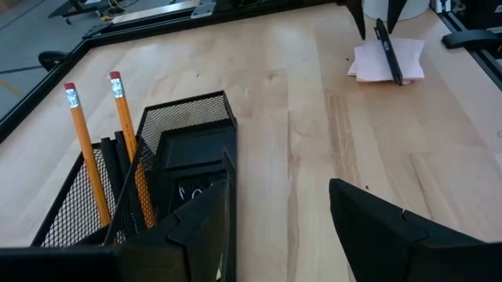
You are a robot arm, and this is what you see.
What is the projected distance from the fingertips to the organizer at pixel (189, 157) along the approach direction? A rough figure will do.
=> 19 centimetres
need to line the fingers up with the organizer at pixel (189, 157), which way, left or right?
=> left
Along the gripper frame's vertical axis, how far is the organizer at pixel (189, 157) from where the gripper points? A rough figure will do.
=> 7 centimetres down
